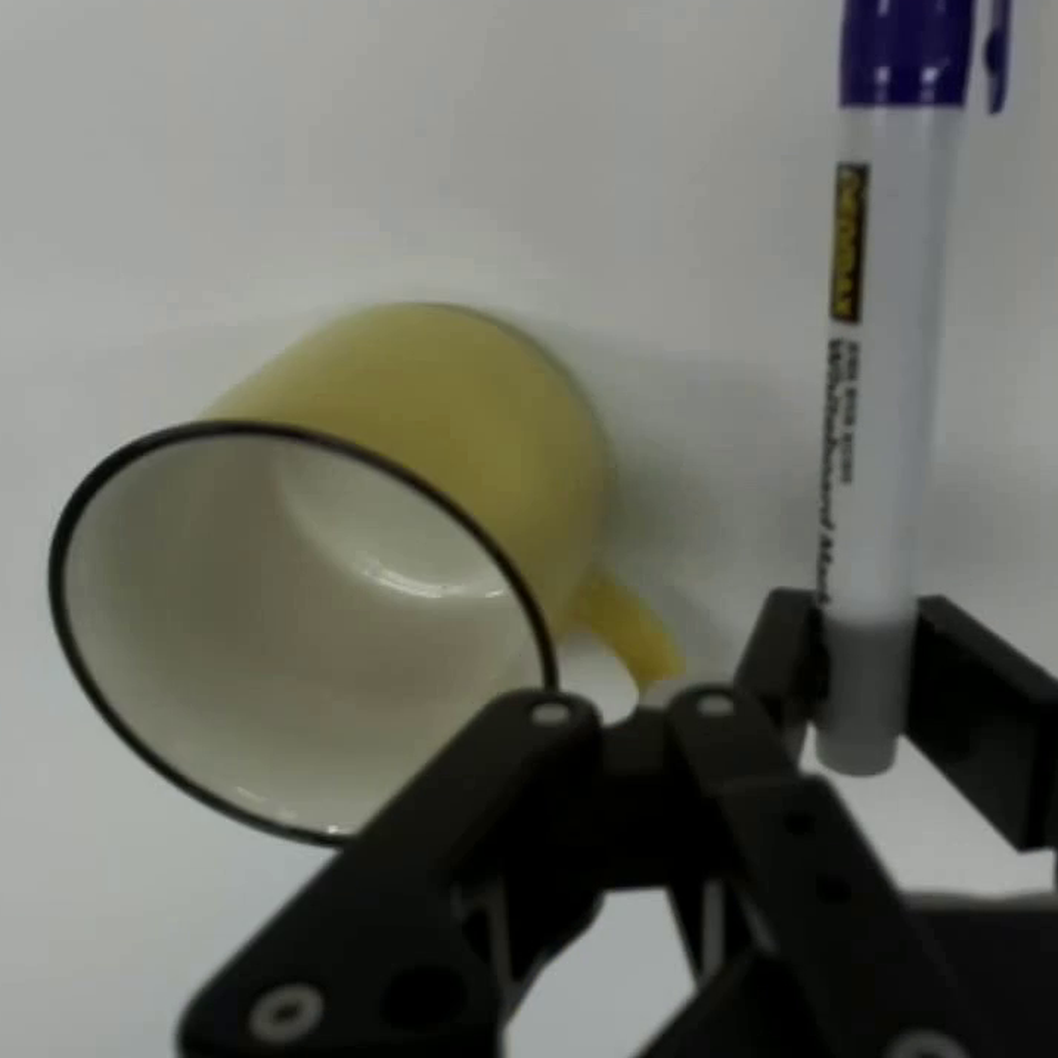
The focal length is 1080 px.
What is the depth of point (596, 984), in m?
0.114
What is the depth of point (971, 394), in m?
0.249
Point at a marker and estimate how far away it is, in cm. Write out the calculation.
Position in the image: (891, 365)
Opposite edges: (826, 376), (933, 386)
Span in the image = √((933 − 826)² + (386 − 376)²) = 107 px
True span ≈ 1.4 cm
Depth = focal length × true span / span in the image = 1080 × 1.4 / 107 = 14.1 cm
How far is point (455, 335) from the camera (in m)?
0.236
